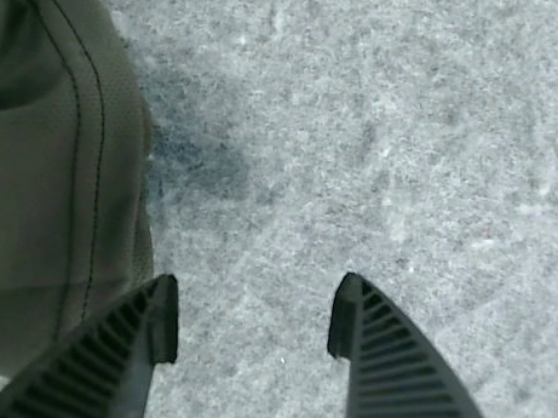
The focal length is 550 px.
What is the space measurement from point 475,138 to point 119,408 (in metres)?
0.149

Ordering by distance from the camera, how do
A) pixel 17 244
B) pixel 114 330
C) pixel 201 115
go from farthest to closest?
pixel 201 115
pixel 17 244
pixel 114 330

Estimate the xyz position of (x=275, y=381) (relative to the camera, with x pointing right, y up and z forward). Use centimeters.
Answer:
(-0.1, -5.3, 17.4)

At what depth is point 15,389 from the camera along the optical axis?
0.085 metres

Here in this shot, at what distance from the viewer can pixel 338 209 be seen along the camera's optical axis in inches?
7.17

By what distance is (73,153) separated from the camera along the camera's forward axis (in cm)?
14.5

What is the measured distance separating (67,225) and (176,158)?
0.140 feet

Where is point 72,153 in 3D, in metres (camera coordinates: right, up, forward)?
(-0.056, 0.015, 0.144)

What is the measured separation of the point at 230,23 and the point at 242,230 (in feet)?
0.228

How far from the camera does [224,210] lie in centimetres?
17.5

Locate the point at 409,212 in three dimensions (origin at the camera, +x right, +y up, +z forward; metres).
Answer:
(0.043, -0.001, 0.187)

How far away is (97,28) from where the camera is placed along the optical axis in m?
0.148

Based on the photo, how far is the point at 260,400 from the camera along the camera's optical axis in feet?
0.566

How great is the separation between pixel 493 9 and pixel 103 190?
14.9cm

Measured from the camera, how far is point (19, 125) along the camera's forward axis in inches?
5.58

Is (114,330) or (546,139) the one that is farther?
(546,139)

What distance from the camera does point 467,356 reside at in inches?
7.34

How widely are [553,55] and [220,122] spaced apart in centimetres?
12.1

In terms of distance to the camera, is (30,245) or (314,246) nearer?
(30,245)

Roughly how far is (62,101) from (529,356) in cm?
16.6

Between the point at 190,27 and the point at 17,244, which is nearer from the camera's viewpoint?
the point at 17,244

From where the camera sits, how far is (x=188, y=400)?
168 millimetres

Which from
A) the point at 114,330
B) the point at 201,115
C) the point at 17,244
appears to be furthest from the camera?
the point at 201,115
